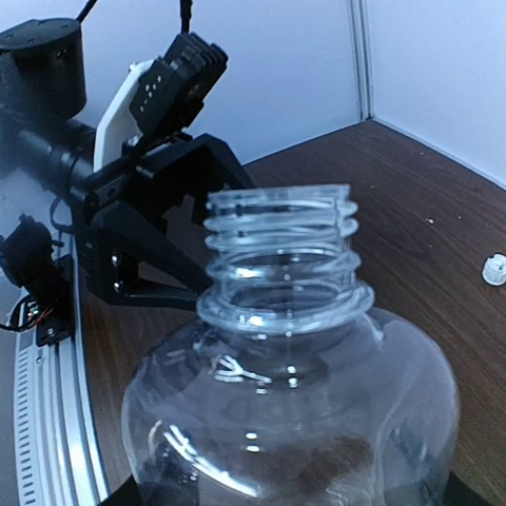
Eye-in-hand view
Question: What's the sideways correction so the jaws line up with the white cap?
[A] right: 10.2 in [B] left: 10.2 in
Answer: A

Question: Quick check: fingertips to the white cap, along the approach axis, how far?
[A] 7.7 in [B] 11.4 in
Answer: B

